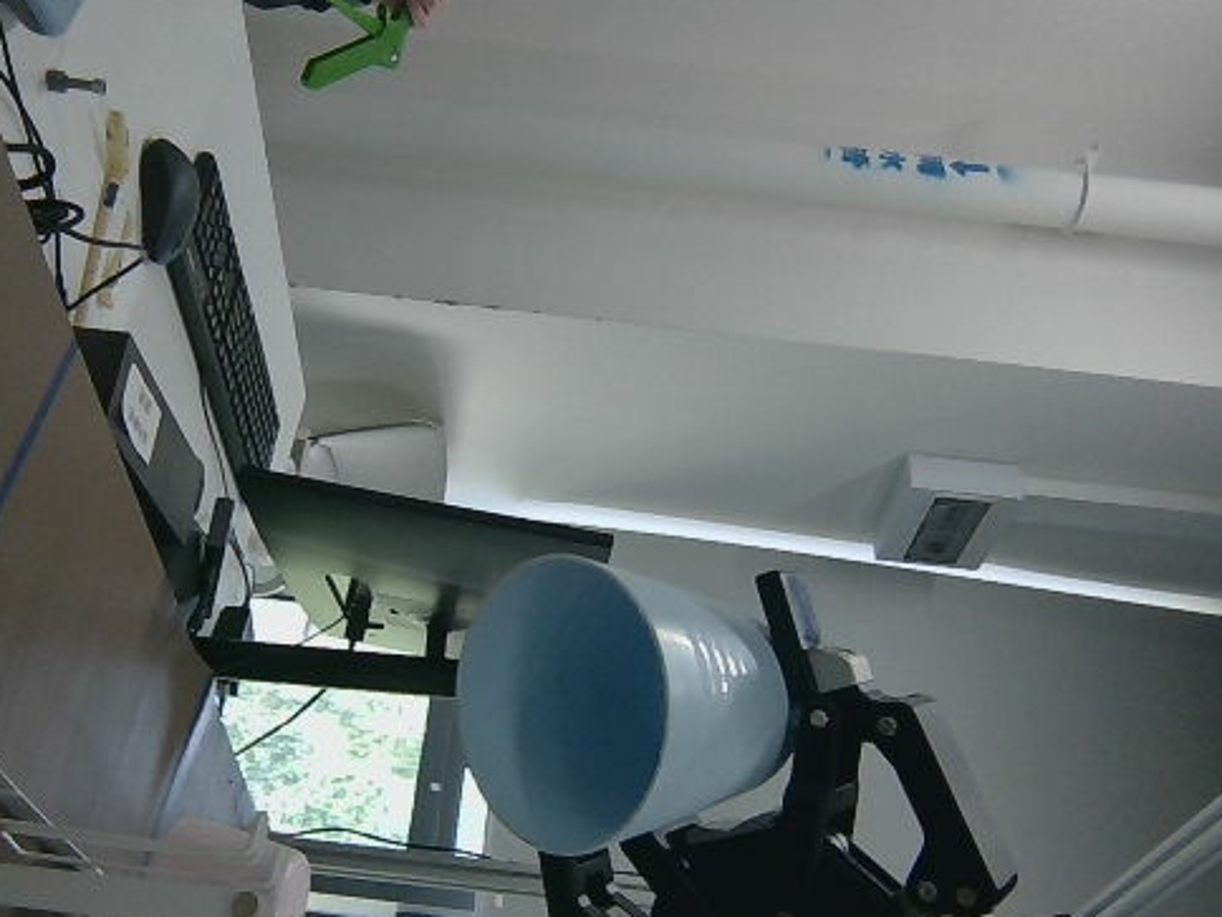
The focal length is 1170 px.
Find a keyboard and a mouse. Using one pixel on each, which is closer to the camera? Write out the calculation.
Keyboard: pixel (205, 271), depth ≈ 118.8 cm
Mouse: pixel (167, 175), depth ≈ 104.5 cm
Comparison: 104.5 < 118.8
Closer to the camera: mouse
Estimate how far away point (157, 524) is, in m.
1.02
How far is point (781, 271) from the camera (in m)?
2.38
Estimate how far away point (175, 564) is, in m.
1.13
